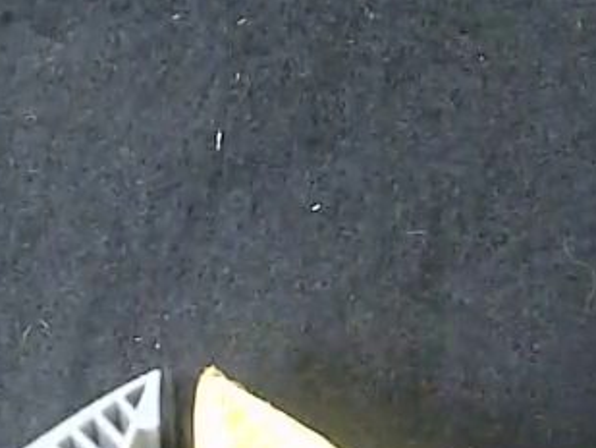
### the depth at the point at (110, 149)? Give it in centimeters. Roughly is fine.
19 cm

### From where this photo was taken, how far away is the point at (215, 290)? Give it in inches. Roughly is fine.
7 in

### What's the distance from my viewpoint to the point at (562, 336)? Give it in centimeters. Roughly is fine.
18 cm

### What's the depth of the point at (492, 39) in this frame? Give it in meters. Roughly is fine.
0.20 m

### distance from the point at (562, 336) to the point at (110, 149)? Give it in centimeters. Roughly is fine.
10 cm

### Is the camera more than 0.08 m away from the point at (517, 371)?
yes

